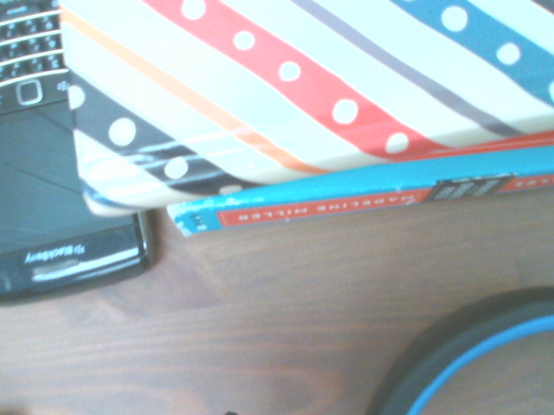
Question: The spot at pixel 495,123 is how far from the camera? A rough figure will do. Spell it out.
Answer: one hundred twelve millimetres

Question: If you measured straight from the spot at pixel 495,123 to the spot at pixel 286,201 with a ruler, what would you get? A rough figure will do. Spell it out.
Answer: sixty-one millimetres

Question: Estimate the true distance between the spot at pixel 80,347 and the spot at pixel 440,367. A rough figure will do. Spell it out.
Answer: one hundred twenty-four millimetres

Question: Guess how far the spot at pixel 286,201 is from the lens. A rough figure will do. Spell it out.
Answer: one hundred fifty-one millimetres

Question: Tell me the distance between the spot at pixel 336,40 and the spot at pixel 43,320. A rough figure will do. Spell it out.
Answer: one hundred forty-eight millimetres

